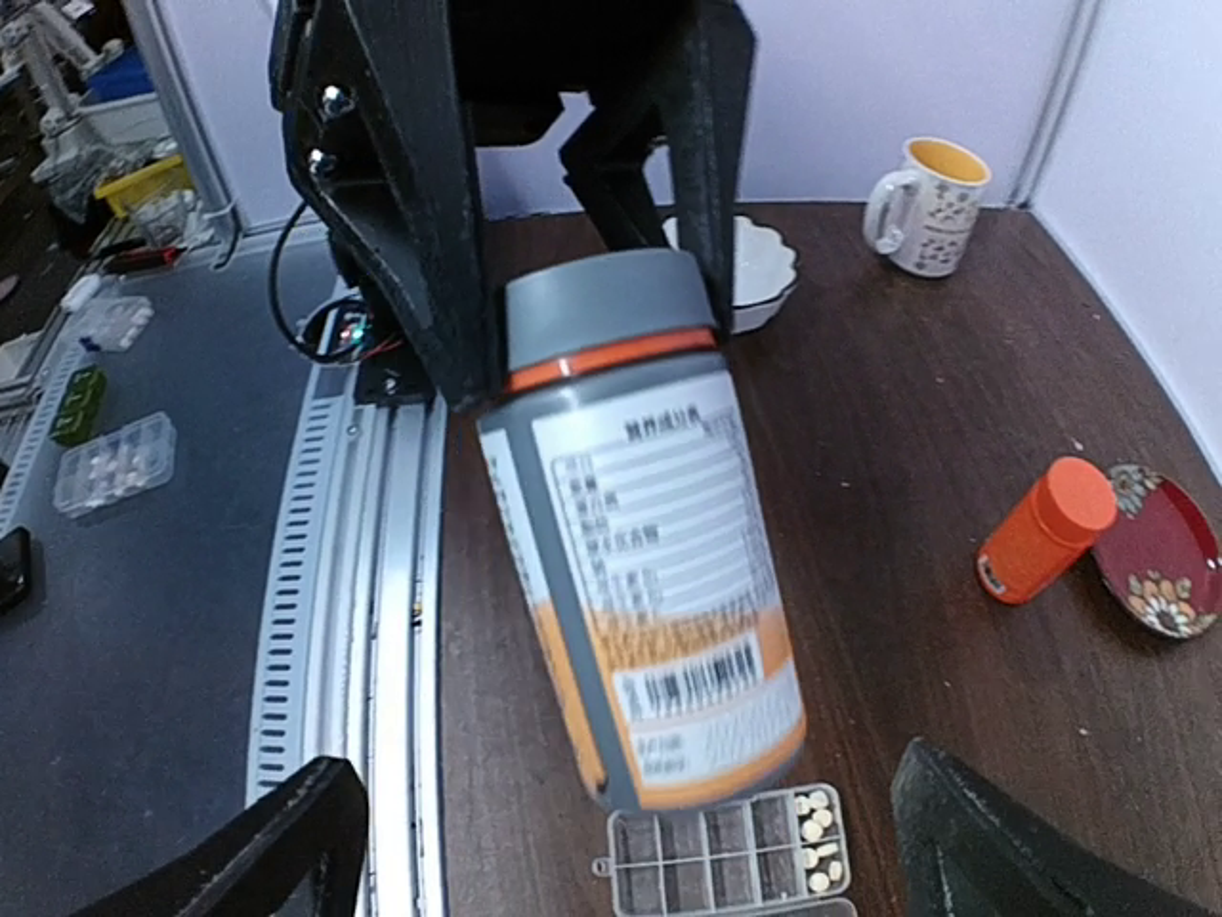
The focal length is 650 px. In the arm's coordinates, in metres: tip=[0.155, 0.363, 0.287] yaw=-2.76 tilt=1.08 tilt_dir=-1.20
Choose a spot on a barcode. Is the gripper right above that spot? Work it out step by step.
Barcode: at (680, 688)
Where the gripper would land: (629, 816)
Error right in the picture ≈ 0.009 m
Error up in the picture ≈ 0.020 m
Picture right, in the arm's axes = (cos(yaw), sin(yaw)) = (cos(-2.76), sin(-2.76)) = (-0.928, -0.372)
Picture up, in the arm's axes = (-sin(yaw), cos(yaw)) = (0.372, -0.928)
Move = error right · picture right + error up · picture up = 0.009 · (-0.928, -0.372) + 0.020 · (0.372, -0.928) = (-0.001, -0.022) m
Goal = tip + move = (0.155, 0.363) + (-0.001, -0.022) = (0.154, 0.341) m
Distance to move = √((-0.001)² + (-0.022)²) = 0.022 m
Lined up (within 0.02 m)? 0.022 ≥ 0.02, so no
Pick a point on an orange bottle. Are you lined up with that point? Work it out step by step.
Orange bottle: at (1066, 511)
Where the gripper would land: (629, 816)
Error right in the picture ≈ 0.255 m
Error up in the picture ≈ 0.149 m
Picture right, in the arm's axes = (cos(yaw), sin(yaw)) = (cos(-2.76), sin(-2.76)) = (-0.928, -0.372)
Picture up, in the arm's axes = (-sin(yaw), cos(yaw)) = (0.372, -0.928)
Move = error right · picture right + error up · picture up = 0.255 · (-0.928, -0.372) + 0.149 · (0.372, -0.928) = (-0.181, -0.233) m
Goal = tip + move = (0.155, 0.363) + (-0.181, -0.233) = (-0.026, 0.130) m
Distance to move = √((-0.181)² + (-0.233)²) = 0.295 m
Lined up (within 0.02 m)? 0.295 ≥ 0.02, so no
